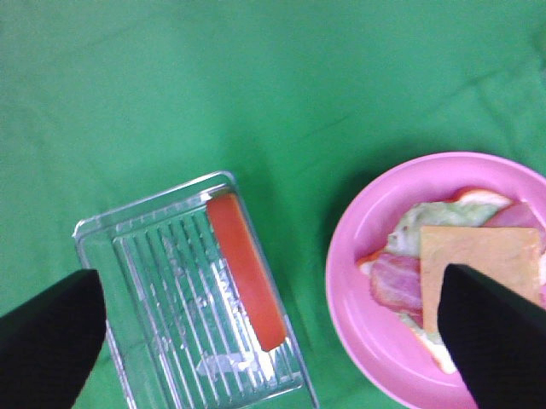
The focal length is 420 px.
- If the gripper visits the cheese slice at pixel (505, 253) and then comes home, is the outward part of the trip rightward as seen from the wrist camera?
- Yes.
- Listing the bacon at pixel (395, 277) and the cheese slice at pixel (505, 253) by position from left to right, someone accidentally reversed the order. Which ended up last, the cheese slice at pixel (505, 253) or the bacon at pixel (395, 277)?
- The bacon.
